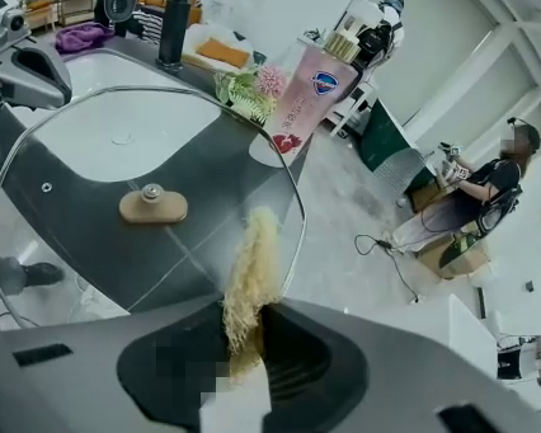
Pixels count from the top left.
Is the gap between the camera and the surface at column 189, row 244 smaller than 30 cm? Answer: Yes
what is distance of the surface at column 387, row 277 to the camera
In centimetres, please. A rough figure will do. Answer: ~156 cm
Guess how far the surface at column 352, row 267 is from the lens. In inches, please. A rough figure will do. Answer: ~57 in
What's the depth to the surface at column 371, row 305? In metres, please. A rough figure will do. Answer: ~1.36 m
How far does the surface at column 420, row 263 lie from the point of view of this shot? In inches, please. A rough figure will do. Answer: ~75 in
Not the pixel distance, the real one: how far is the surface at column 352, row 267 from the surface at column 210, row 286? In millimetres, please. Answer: ~1490 mm
